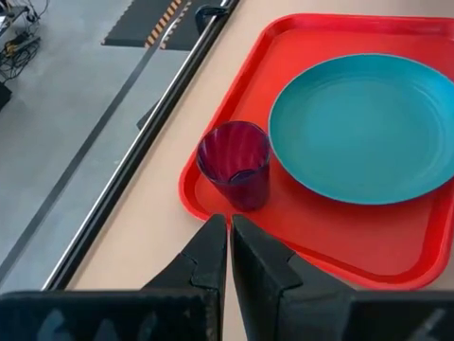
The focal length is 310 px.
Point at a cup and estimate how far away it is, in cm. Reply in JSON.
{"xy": [232, 159], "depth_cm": 41.3}
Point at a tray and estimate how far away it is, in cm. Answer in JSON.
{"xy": [381, 245], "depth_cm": 36.1}
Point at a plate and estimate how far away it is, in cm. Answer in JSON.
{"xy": [373, 118], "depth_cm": 43.2}
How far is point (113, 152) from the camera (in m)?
1.787
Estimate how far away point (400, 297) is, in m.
0.035
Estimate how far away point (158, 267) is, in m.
0.448
